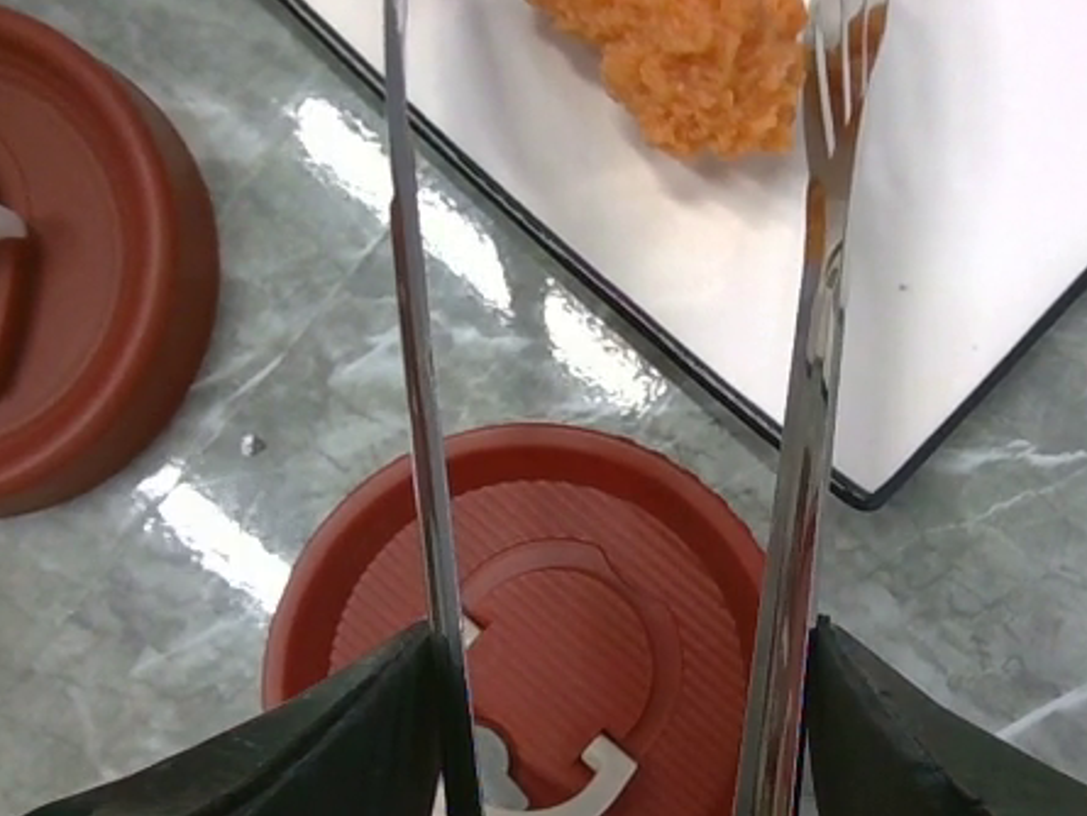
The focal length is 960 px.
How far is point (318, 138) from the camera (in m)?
0.223
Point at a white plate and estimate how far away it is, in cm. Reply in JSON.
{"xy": [1056, 81], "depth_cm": 20.5}
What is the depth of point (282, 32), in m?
0.224
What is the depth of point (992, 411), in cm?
21.8
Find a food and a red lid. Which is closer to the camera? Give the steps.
Food: pixel (697, 32), depth ≈ 17.6 cm
Red lid: pixel (94, 311), depth ≈ 21.0 cm
Comparison: 17.6 < 21.0
Closer: food
